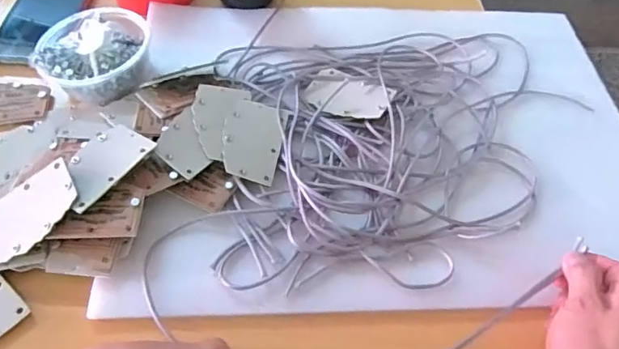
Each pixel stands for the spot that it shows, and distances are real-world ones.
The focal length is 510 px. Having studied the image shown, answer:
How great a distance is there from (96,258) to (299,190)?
0.577 ft

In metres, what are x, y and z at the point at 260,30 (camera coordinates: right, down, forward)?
(-0.056, -0.165, 0.580)

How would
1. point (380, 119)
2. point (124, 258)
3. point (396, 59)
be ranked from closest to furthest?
1. point (124, 258)
2. point (380, 119)
3. point (396, 59)

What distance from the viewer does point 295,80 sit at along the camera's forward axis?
531mm

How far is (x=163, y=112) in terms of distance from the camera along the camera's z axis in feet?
1.579

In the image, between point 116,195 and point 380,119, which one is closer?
point 116,195

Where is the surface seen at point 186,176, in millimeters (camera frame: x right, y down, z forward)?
(-108, 1, 442)

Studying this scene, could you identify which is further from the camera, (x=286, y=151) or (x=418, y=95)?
(x=418, y=95)

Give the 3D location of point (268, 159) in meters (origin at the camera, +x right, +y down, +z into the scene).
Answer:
(-0.038, -0.013, 0.465)

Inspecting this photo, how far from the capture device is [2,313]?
0.387m

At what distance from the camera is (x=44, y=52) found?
479mm

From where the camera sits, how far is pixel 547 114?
536mm

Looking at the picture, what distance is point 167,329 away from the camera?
1.280 ft

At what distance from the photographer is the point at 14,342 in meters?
0.388

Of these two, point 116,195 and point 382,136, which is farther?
point 382,136

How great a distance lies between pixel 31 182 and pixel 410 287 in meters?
0.326

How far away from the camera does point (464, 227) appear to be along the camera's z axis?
0.440 meters

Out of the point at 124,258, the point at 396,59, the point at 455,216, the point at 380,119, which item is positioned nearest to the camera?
the point at 124,258

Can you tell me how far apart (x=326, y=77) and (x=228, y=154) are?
149mm

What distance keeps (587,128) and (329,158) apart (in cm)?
27.7

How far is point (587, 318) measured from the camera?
13.66 inches

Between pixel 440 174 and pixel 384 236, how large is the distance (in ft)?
0.297

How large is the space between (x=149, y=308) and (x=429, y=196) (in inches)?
10.17
